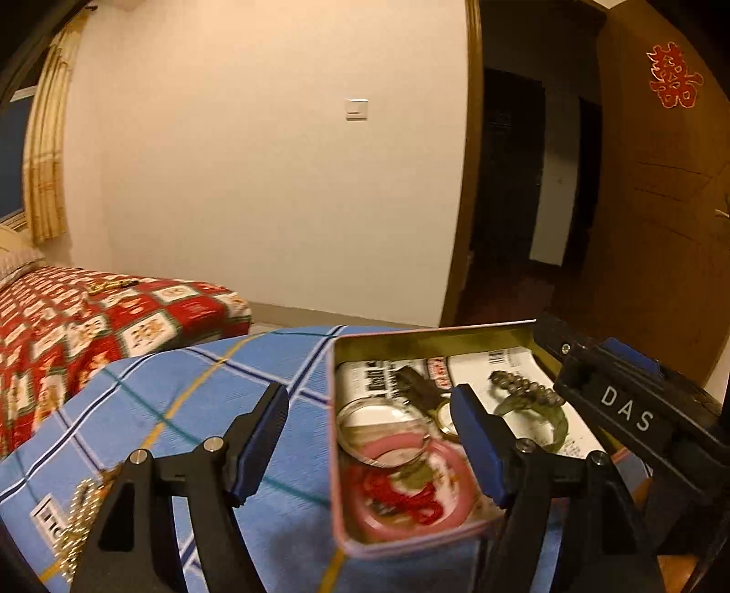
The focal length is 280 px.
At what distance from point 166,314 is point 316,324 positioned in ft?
3.622

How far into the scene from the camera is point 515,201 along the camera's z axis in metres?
2.341

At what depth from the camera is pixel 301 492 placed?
14.5 cm

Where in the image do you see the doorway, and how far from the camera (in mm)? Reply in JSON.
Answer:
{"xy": [524, 192], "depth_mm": 2276}

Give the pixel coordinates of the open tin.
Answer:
(340, 461)

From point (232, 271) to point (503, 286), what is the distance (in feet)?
6.749

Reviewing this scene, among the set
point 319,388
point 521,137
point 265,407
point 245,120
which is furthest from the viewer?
point 521,137

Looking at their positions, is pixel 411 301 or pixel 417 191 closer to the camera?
pixel 417 191

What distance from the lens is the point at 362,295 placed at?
132.0 cm

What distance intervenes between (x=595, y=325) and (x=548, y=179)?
6.224 feet

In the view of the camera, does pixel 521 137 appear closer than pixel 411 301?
No

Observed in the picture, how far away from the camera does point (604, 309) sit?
100.1cm

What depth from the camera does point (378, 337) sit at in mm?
216

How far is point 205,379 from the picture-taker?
0.210 meters

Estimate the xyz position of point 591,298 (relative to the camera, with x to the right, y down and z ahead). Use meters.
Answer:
(1.173, -0.089, 1.134)

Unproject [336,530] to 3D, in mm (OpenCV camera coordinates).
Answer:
(-13, 90, 93)

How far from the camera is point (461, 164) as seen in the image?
965mm

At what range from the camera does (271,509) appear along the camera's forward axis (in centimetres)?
13.1

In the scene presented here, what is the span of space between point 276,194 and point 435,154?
710 millimetres
